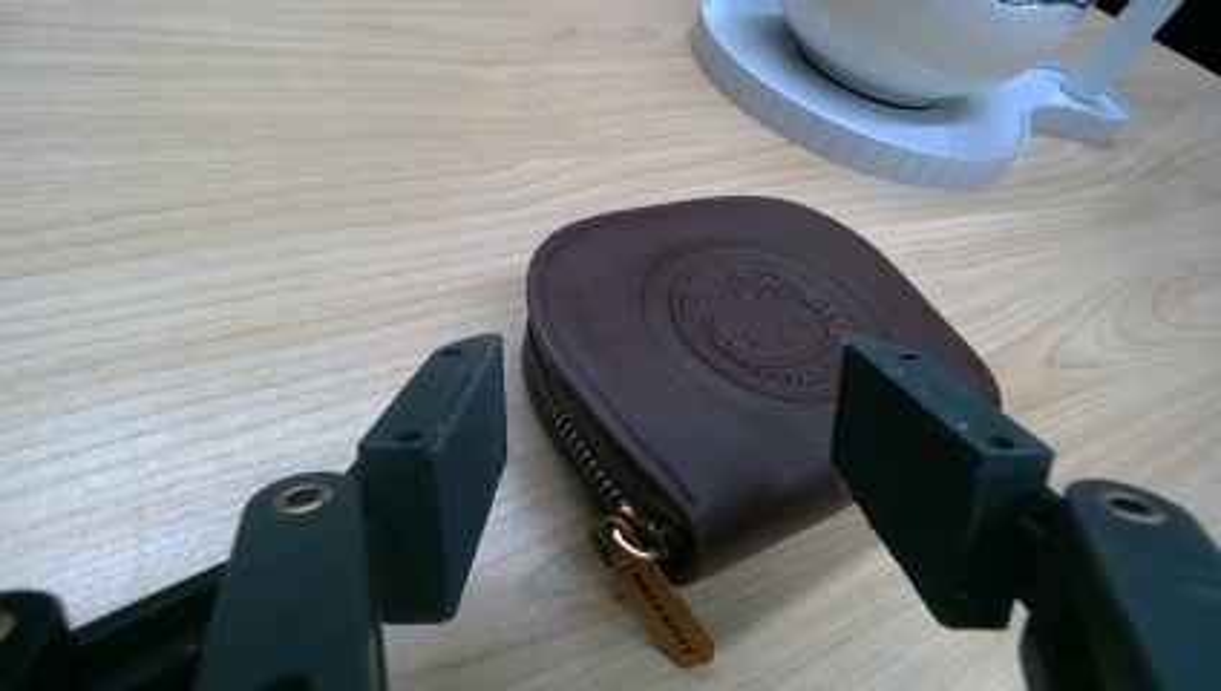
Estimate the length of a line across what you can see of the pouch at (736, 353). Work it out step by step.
Real span ≈ 8.5 cm
Opposite edges: (641, 207), (837, 509)
Apparent span = √((837 − 641)² + (509 − 207)²) = 360 px
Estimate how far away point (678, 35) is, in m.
0.306
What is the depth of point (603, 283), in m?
0.140
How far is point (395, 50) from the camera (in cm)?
23.6
